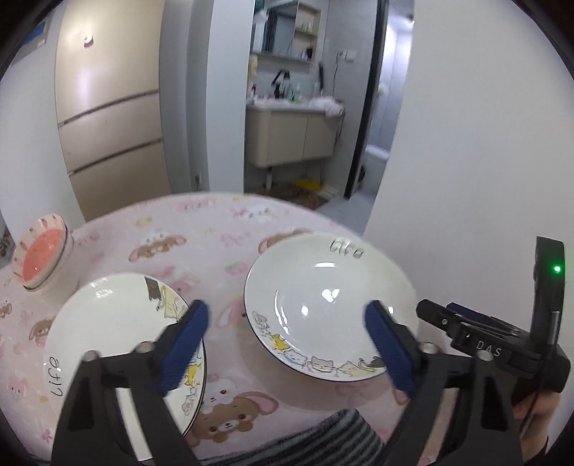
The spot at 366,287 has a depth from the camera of 28 centimetres.
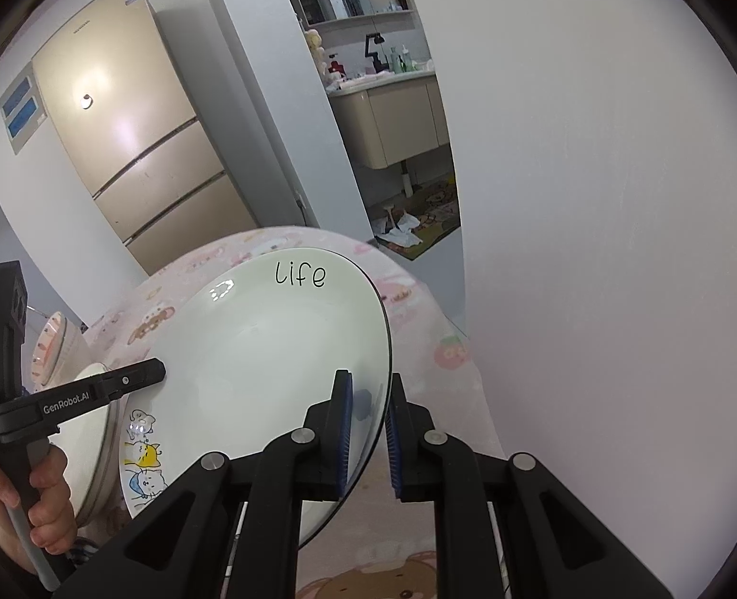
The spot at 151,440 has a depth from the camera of 14 centimetres.
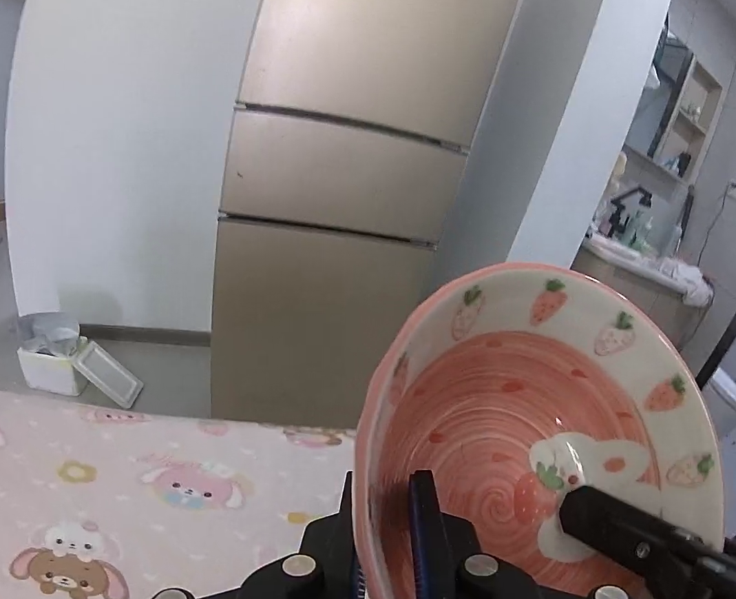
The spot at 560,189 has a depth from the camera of 108 centimetres.
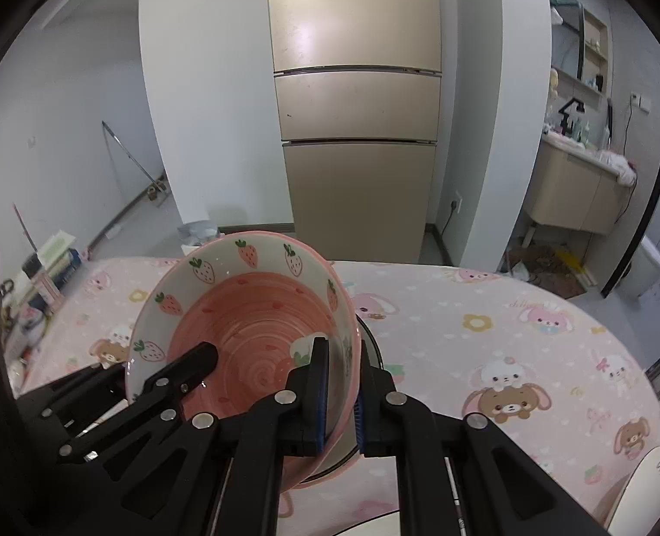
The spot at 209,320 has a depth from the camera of 15 centimetres.
